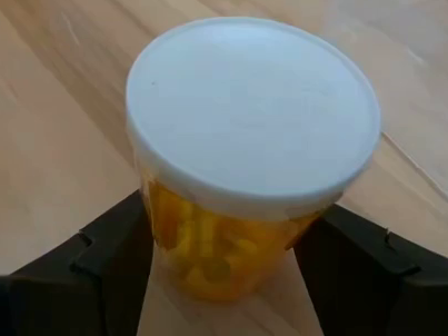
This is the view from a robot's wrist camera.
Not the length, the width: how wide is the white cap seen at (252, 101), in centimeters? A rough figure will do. Just about 4 centimeters.
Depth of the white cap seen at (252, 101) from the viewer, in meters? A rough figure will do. About 0.06 meters from the camera.
